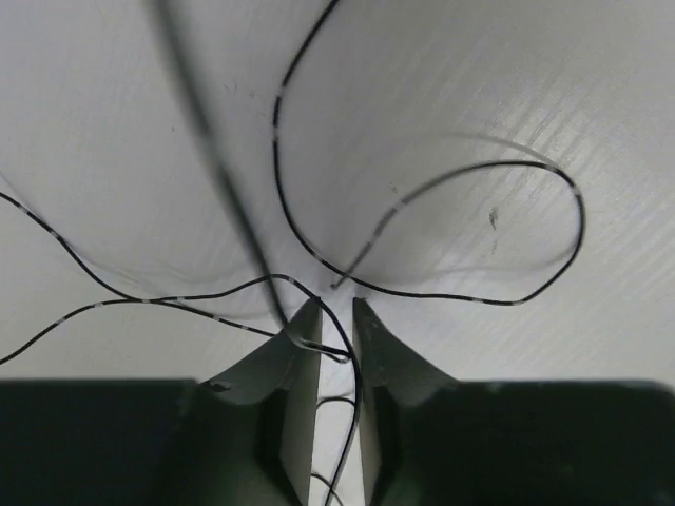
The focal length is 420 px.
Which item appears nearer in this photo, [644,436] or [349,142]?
[644,436]

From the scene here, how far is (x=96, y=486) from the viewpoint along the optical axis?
2.9 centimetres

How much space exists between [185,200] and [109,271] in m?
0.05

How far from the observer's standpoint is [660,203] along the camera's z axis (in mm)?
121

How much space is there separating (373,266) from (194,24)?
0.302 ft

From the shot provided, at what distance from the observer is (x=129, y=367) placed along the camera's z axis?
197 millimetres

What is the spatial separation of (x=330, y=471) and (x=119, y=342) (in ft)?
0.41

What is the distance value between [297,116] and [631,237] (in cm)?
11.0

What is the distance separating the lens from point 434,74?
113 mm

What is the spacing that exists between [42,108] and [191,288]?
0.258 ft

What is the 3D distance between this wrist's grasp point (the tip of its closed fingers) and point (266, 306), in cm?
3.1

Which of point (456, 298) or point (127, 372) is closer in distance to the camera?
point (456, 298)

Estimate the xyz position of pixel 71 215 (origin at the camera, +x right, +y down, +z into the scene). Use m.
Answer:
(-0.102, -0.017, 0.156)

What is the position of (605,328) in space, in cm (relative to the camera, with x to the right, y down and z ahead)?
(9.5, 2.5, 14.6)

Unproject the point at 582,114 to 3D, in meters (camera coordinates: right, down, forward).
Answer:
(0.066, -0.040, 0.112)

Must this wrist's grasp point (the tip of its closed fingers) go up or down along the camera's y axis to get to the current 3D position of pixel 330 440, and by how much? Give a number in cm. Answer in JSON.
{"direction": "down", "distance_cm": 7.2}

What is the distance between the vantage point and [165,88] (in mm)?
126

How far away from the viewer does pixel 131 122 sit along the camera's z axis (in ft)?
0.44

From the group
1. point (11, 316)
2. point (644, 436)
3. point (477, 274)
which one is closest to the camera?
point (644, 436)

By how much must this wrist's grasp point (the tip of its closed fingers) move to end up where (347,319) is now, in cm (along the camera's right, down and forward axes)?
(0.5, 0.6, 1.2)

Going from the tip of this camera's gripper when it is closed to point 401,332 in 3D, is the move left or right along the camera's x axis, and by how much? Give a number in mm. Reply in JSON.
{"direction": "right", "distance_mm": 25}

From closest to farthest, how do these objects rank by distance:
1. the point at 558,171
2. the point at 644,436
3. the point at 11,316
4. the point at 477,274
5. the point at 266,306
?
the point at 644,436 → the point at 558,171 → the point at 477,274 → the point at 266,306 → the point at 11,316

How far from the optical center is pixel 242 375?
79mm

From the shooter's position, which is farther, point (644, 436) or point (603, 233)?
point (603, 233)

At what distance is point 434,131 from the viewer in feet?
0.40

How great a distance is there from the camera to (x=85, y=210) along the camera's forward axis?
0.504 ft

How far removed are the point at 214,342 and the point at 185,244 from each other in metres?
0.05
